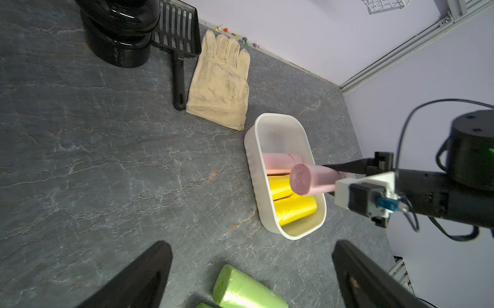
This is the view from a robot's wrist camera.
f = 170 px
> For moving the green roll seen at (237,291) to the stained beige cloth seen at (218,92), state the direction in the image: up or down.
Up.
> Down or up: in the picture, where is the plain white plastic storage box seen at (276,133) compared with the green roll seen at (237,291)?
Up.
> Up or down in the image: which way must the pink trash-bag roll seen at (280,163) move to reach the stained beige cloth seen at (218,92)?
Up.
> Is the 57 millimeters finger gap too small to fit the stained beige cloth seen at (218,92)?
Yes.
